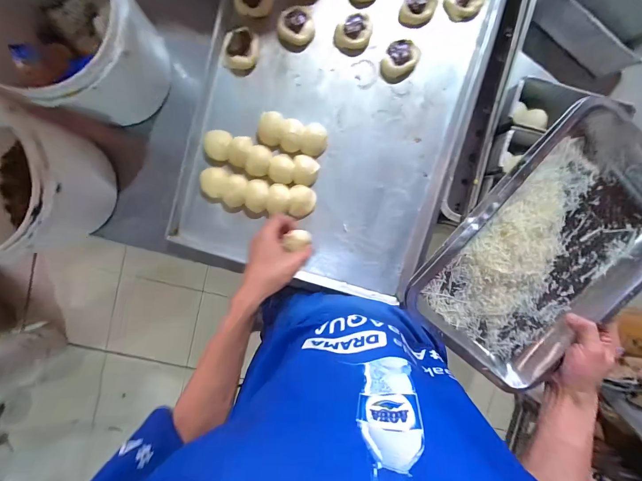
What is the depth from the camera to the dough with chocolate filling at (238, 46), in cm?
48.4
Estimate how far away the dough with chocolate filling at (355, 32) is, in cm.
48.4
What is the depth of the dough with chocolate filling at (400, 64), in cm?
49.4
